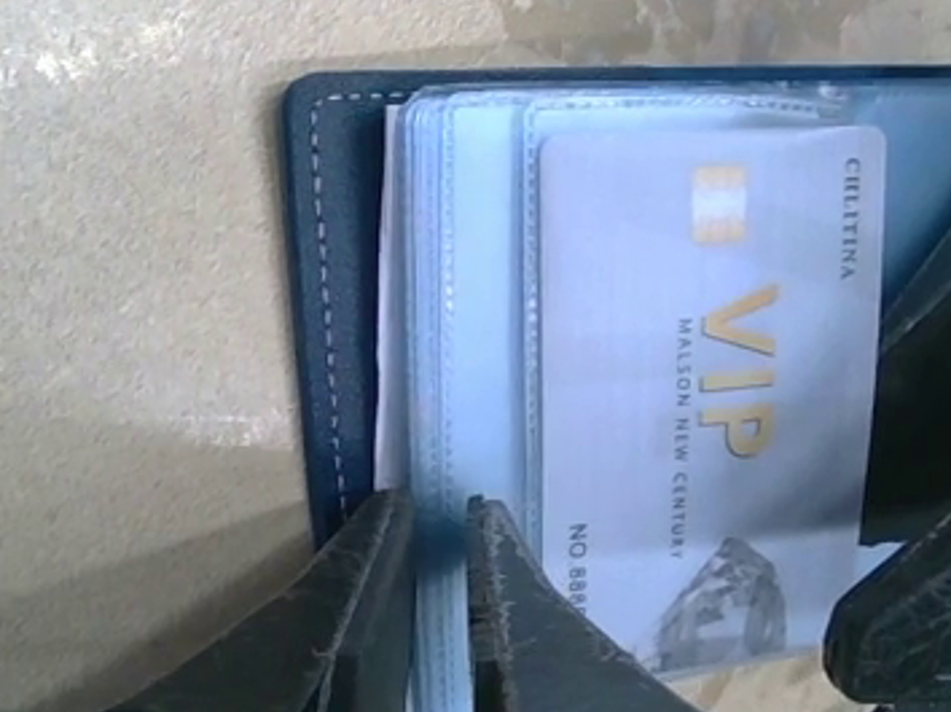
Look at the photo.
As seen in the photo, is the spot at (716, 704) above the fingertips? no
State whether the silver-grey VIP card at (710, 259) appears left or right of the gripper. right
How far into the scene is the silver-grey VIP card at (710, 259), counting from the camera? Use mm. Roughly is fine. 154
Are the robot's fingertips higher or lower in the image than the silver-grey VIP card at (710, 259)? lower
